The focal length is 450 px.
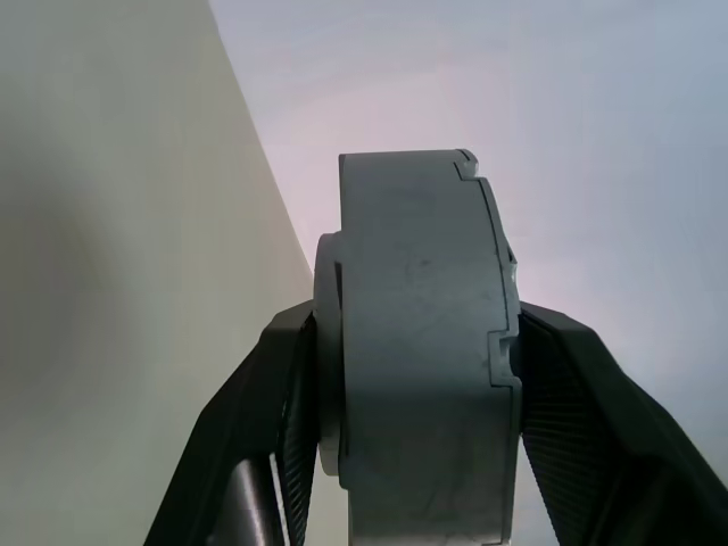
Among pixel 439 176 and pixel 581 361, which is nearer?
pixel 581 361

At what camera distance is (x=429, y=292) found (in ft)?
0.26

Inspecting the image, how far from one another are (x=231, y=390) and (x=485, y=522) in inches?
2.16

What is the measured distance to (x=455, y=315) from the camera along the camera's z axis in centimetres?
7.7

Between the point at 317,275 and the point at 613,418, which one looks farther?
the point at 317,275

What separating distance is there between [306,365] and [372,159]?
0.169 ft

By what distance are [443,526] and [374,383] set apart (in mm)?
34

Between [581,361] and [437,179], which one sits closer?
[581,361]

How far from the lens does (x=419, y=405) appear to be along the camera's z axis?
7.5 cm

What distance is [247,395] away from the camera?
0.215 ft

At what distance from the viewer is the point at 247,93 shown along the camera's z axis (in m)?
0.46

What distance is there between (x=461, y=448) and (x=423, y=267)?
32mm

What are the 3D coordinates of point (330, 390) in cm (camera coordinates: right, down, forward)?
(-0.6, 2.0, 8.0)

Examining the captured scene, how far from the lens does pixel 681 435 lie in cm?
6.2

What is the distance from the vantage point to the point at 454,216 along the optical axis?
89 mm

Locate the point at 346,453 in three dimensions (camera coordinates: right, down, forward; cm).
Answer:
(-0.3, 3.0, 7.7)

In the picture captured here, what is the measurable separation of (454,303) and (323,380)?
27 mm

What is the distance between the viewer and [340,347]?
7.8cm

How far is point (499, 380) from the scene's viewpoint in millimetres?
74

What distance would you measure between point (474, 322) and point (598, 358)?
2.0 cm

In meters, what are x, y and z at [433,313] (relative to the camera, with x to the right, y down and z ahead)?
(0.012, 0.006, 0.077)
